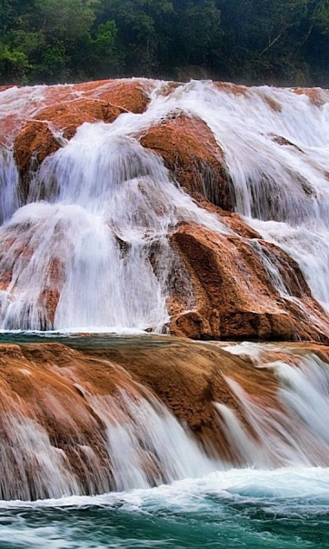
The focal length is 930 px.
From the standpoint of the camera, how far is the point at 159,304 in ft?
41.4

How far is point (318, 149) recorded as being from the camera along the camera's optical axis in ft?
62.0

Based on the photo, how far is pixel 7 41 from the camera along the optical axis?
36.0 metres

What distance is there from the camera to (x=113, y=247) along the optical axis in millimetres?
13637

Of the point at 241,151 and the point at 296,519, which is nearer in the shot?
the point at 296,519

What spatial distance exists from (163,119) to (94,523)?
11174mm

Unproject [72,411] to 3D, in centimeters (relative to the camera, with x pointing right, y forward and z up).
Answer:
(-74, 747, -109)

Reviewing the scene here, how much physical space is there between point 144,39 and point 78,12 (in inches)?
240

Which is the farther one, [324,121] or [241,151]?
[324,121]

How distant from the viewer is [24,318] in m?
12.5

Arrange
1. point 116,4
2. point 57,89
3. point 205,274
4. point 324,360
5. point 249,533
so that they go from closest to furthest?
point 249,533 < point 324,360 < point 205,274 < point 57,89 < point 116,4

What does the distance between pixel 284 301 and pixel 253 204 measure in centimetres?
332

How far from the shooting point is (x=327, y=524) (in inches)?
261

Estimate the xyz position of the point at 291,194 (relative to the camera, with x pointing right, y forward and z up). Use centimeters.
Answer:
(216, 1579, 137)

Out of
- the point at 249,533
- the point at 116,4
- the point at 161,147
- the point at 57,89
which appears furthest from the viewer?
the point at 116,4

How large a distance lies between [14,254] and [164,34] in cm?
3250

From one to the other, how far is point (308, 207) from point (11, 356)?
882 centimetres

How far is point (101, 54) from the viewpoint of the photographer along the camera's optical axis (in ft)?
131

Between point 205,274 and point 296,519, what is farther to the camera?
point 205,274

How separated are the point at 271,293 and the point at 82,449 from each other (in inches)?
240

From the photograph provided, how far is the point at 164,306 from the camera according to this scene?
12549mm

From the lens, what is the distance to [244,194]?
1561 centimetres

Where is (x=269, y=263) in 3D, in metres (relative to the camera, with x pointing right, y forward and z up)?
(1.50, 13.30, 0.16)
